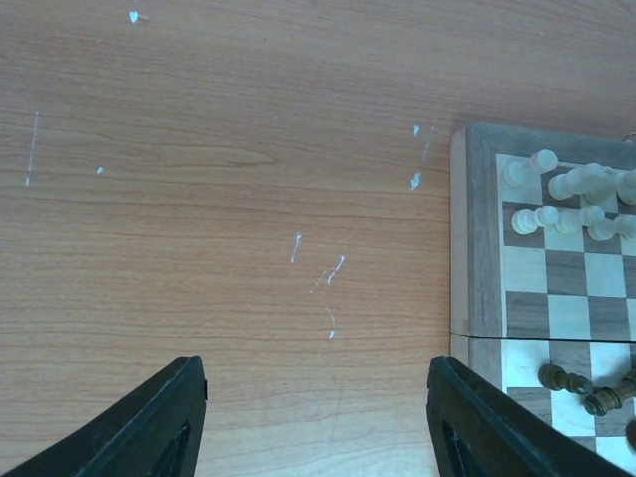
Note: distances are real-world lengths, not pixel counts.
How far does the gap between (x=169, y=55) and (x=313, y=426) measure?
25.6cm

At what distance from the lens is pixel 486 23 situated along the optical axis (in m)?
0.311

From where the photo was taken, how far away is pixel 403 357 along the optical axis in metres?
0.256

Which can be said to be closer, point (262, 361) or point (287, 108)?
point (262, 361)

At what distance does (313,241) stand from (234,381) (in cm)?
9.9

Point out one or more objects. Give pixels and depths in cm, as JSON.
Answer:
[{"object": "desk", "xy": [198, 199], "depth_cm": 24.6}]

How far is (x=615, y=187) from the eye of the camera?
25.3 cm

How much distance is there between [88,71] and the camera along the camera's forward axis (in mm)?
246

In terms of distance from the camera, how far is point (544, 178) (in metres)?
0.268

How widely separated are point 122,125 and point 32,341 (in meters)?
0.138

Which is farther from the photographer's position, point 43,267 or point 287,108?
point 287,108

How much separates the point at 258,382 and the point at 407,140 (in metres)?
0.192

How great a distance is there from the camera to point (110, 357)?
22.3 cm

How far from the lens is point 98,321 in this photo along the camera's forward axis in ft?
0.736

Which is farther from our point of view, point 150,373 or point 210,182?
point 210,182

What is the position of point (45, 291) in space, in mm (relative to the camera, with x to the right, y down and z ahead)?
(-157, 31, 221)

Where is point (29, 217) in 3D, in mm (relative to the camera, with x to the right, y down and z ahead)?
(-170, -12, 226)

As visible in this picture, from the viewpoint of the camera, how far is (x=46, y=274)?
22.3 cm
